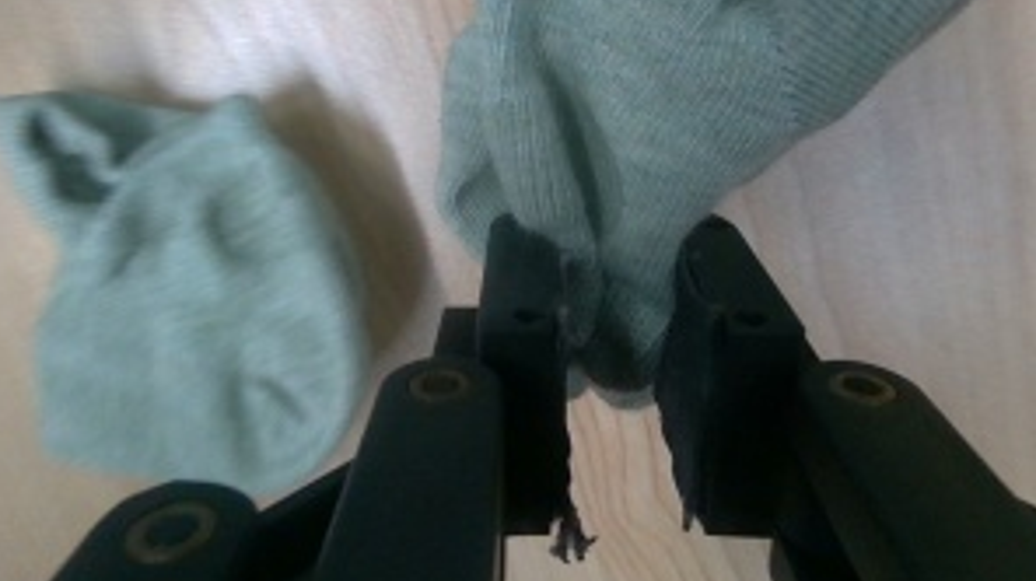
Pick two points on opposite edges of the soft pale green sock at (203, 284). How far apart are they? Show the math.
Actual size: about 6.2 cm
Opposite edges: (47, 310), (350, 260)
Size in the image = sqrt((350 - 47)^2 + (310 - 260)^2) = 307 px
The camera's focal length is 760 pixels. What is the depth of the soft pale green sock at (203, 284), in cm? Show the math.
Distance from the camera = focal length * actual size / size in the image = 760 * 6.2 / 307 = 15.3 cm
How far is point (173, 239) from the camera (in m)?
0.142
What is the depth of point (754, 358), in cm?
7.6
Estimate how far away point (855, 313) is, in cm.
17.5
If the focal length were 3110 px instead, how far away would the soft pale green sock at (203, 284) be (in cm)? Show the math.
Distance from the camera = focal length * actual size / size in the image = 3110 * 6.2 / 307 = 62.8 cm
